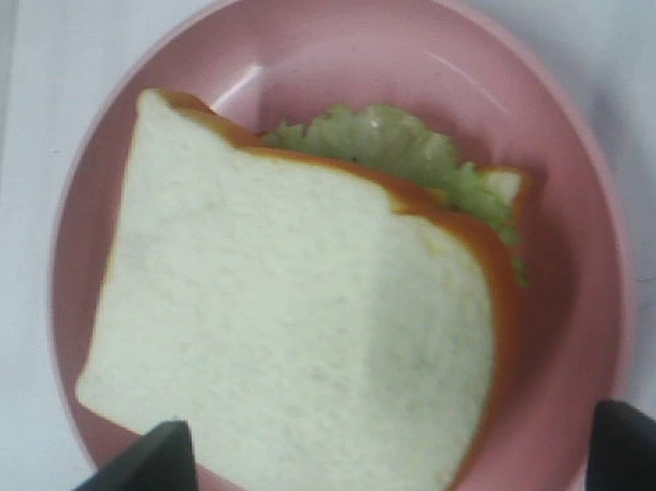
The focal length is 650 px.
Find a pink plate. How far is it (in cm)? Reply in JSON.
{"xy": [268, 61], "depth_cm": 22.6}
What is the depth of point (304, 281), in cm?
17.5
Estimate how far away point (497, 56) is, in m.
0.19
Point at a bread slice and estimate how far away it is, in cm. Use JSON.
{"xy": [296, 306], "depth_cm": 17.7}
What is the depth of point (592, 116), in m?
0.20
